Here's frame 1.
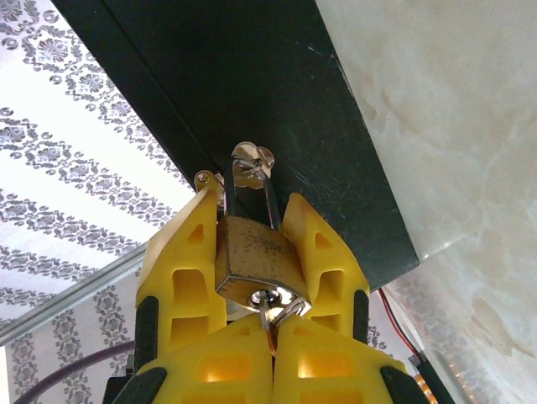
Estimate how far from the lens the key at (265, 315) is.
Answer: 8.5 cm
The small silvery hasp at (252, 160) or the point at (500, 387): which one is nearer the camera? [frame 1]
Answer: the small silvery hasp at (252, 160)
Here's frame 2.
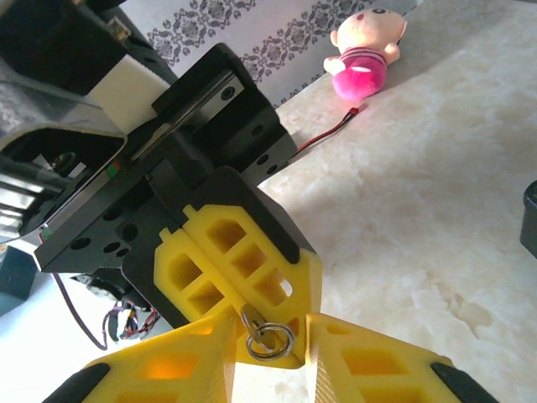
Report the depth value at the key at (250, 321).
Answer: 10.5 cm
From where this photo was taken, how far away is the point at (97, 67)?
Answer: 7.4 cm
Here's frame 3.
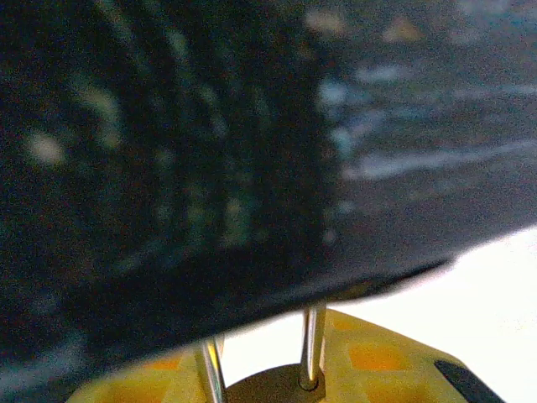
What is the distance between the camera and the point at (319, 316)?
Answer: 8.4 cm
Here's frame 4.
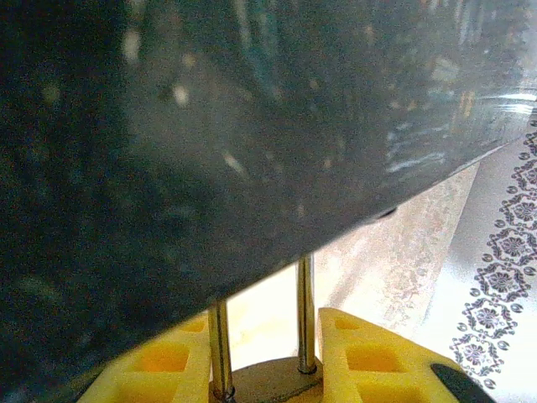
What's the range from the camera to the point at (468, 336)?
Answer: 51.7 cm
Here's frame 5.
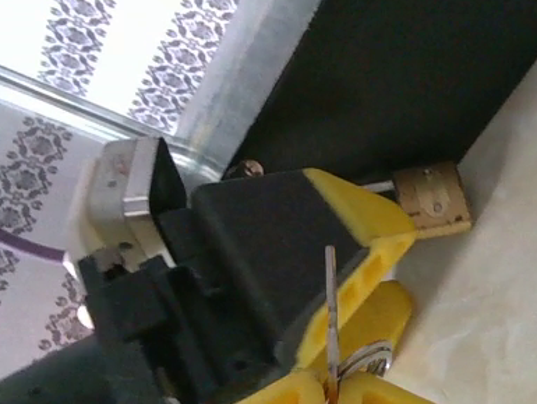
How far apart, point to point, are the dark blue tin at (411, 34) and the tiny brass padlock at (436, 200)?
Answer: 6.2 cm
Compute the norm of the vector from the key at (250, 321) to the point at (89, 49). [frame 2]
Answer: 8.5 cm
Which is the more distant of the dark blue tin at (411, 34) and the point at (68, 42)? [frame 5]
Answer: the point at (68, 42)
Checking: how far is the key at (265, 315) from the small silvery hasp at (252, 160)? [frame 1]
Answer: 8.2 cm
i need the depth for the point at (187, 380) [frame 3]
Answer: 5.7 cm
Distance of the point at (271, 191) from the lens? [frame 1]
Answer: 14.4 cm
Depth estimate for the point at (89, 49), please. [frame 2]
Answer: 6.8 cm
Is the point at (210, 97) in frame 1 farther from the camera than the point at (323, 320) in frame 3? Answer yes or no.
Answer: yes
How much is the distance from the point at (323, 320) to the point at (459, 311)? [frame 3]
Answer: 11.0 cm
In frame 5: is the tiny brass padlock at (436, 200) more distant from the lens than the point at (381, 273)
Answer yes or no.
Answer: yes
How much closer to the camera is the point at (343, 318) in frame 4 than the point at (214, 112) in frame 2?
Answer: 4.0 cm
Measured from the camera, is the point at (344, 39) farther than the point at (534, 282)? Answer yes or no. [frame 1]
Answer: yes
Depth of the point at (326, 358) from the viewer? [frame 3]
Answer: 6.6 cm
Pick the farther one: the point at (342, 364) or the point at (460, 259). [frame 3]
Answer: the point at (460, 259)
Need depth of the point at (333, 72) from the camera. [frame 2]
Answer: 56.3 cm
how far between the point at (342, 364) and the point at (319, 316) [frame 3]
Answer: 2.1 cm
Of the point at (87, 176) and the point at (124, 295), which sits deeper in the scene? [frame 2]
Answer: the point at (124, 295)
